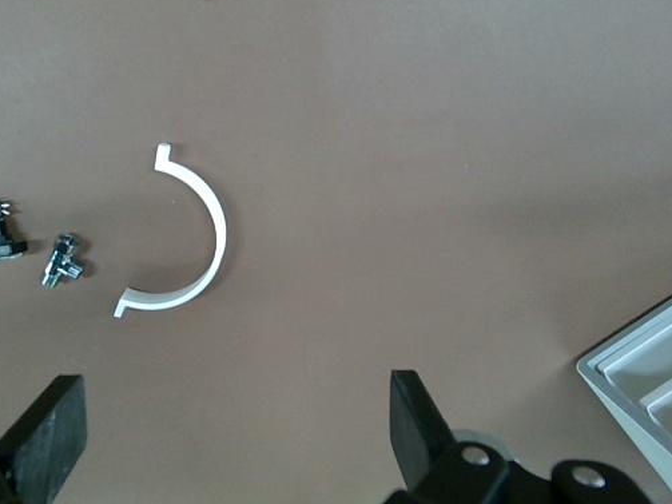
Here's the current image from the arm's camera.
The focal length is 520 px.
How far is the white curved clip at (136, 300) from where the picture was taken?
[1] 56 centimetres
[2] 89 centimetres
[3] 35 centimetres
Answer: [1]
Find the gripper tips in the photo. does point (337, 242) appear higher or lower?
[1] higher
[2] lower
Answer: [1]
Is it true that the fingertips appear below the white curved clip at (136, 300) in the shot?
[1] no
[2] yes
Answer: [2]
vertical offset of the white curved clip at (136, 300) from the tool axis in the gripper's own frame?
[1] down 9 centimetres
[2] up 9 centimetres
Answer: [1]
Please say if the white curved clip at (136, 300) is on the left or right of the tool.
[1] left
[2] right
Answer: [1]
